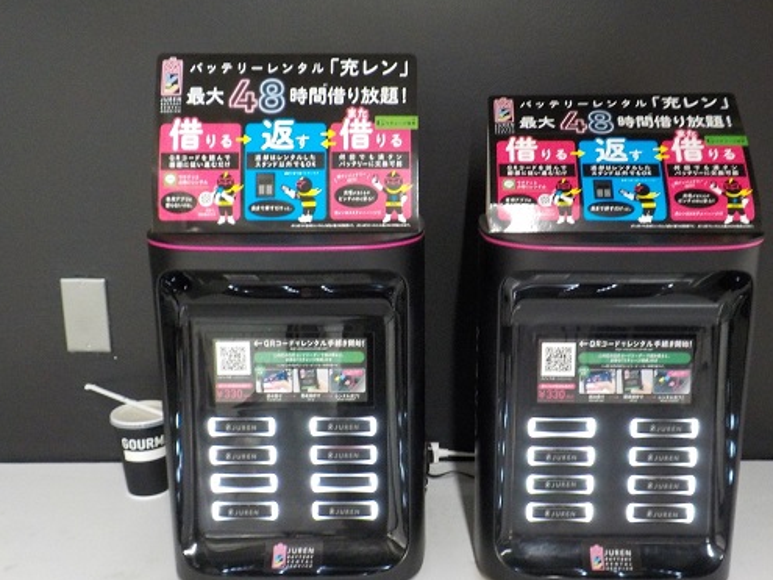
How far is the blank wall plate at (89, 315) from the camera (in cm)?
129.2
